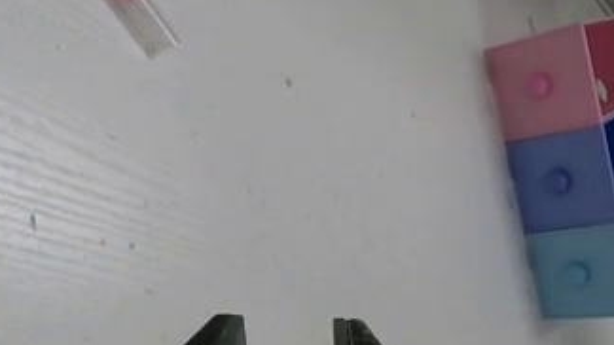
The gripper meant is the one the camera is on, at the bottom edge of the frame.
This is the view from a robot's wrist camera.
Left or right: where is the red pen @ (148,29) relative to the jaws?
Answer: Left, I think.
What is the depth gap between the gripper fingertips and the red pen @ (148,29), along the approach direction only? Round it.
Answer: Still 7 inches.
